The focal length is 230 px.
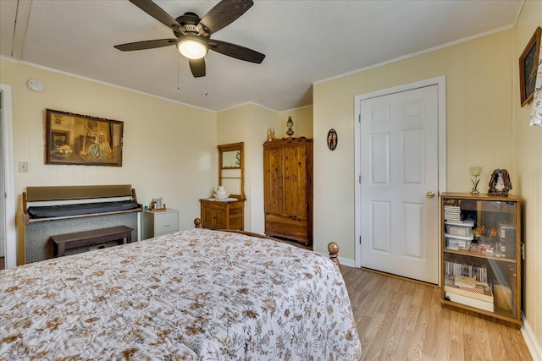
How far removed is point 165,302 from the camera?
954mm

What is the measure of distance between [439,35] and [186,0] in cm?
222

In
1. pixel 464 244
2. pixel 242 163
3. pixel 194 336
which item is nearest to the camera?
pixel 194 336

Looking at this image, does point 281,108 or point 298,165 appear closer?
point 298,165

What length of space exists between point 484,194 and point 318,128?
1903 mm

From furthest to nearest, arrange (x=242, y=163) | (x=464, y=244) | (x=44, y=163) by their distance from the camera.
(x=242, y=163)
(x=44, y=163)
(x=464, y=244)

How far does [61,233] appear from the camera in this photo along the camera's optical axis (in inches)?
109

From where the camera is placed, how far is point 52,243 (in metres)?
2.68

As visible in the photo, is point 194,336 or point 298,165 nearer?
point 194,336

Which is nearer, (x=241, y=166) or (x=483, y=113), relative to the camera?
(x=483, y=113)

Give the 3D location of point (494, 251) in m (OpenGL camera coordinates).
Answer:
(1.81, -0.58, -1.90)

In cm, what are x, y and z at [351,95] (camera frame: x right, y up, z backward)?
(100, 107, -294)

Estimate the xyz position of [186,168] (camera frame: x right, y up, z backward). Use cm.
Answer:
(-151, 21, -420)

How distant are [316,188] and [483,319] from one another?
6.66ft

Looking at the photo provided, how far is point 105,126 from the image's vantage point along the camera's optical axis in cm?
321

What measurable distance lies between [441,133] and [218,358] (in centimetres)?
267

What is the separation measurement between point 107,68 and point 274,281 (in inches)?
125

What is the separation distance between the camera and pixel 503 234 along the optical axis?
6.10ft

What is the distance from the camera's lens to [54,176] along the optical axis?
2.86 metres

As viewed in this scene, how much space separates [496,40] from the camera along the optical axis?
2117mm

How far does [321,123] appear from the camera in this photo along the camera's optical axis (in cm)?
322

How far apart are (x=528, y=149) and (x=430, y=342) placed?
4.98 ft

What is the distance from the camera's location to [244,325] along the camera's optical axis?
2.74 ft
